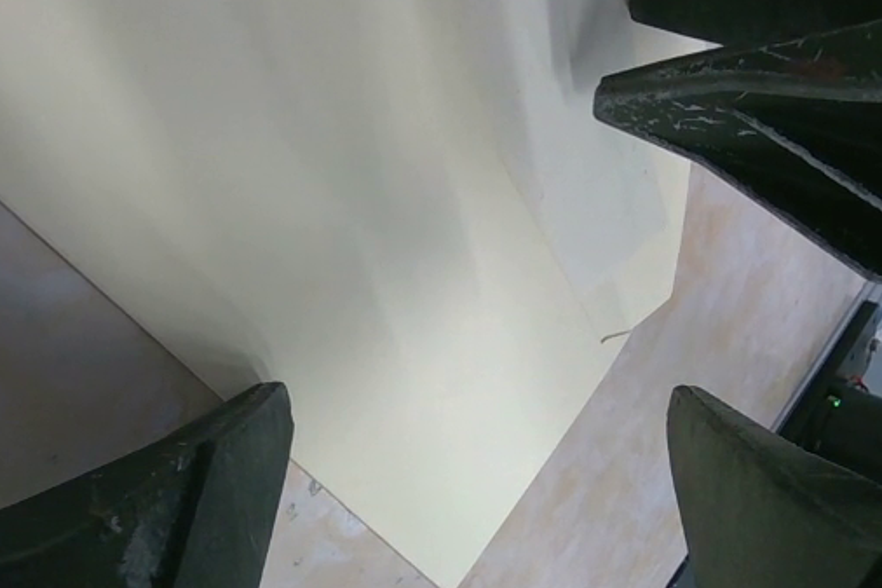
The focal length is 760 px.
1. By how much should the gripper move forward to bring its tips level with the whiter sheet near (255,81)?
Roughly 3.1 cm.
2. The whiter sheet near (255,81), left or right of the fingertips, and how much?
3.7 cm left to line up with the whiter sheet near (255,81).
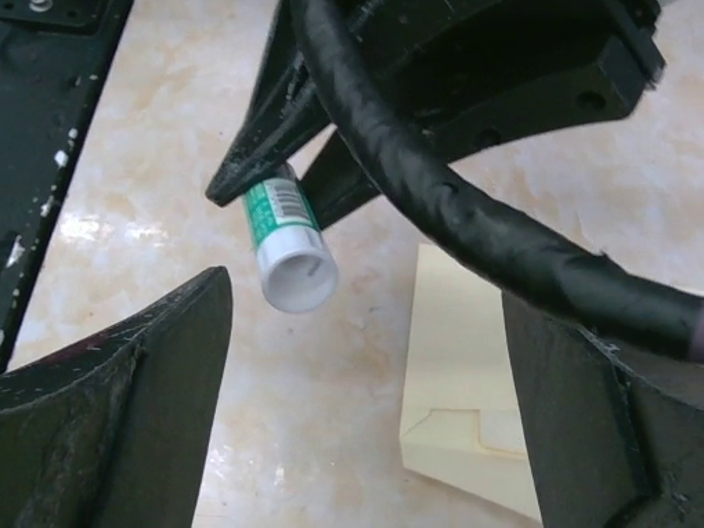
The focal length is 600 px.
3. The small white cap near (295,261), left or right of the fingertips, and how much?
1.8 cm left to line up with the small white cap near (295,261).
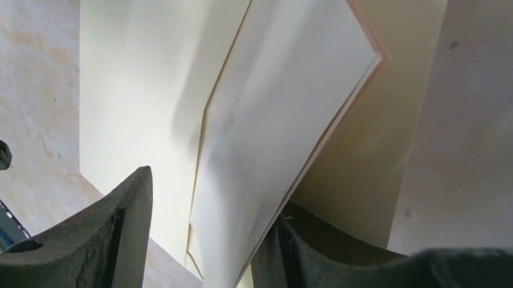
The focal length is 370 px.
4. The whiter sheet near (302,59), left or right of the fingertips, and how much?
3.1 cm right to line up with the whiter sheet near (302,59).
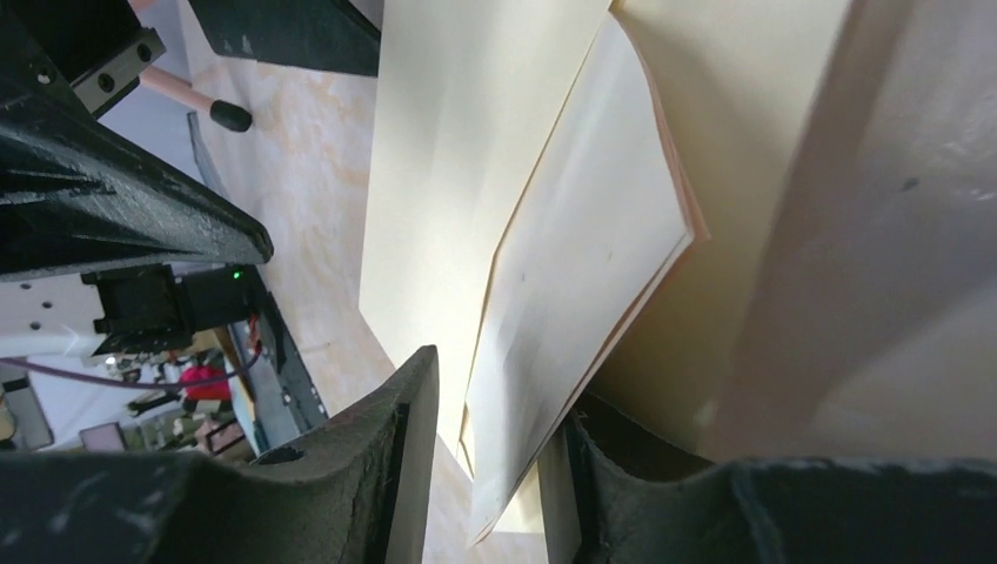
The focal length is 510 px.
5. The whiter sheet near (590,187), left or right of the fingertips, and how much?
2.4 cm right to line up with the whiter sheet near (590,187).
